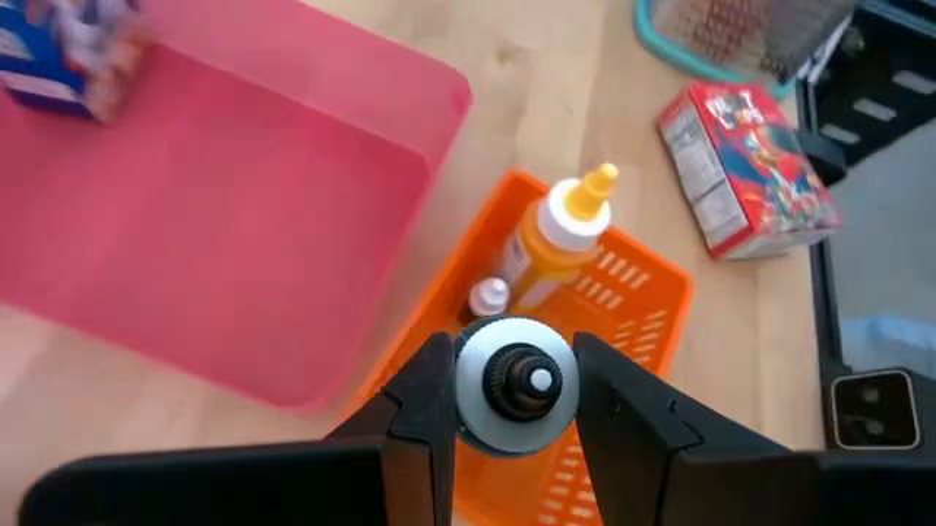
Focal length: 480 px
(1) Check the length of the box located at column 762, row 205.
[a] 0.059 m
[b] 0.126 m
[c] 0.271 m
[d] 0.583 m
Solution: b
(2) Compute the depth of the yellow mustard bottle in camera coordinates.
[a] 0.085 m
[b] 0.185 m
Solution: b
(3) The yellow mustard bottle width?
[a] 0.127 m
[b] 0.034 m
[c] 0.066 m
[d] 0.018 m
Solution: b
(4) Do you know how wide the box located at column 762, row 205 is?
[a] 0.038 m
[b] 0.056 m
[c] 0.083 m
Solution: c
